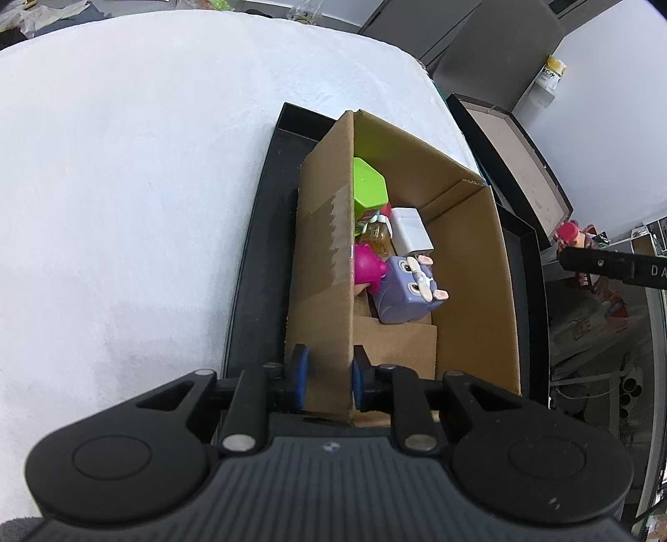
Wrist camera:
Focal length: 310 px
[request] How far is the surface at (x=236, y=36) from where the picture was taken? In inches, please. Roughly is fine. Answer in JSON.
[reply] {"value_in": 12}
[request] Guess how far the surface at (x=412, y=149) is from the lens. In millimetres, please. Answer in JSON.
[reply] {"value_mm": 227}
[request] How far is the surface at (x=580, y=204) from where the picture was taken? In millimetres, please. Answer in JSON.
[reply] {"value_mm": 688}
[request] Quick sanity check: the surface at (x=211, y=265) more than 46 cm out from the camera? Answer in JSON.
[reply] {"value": false}
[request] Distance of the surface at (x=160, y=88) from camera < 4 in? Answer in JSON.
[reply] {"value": false}
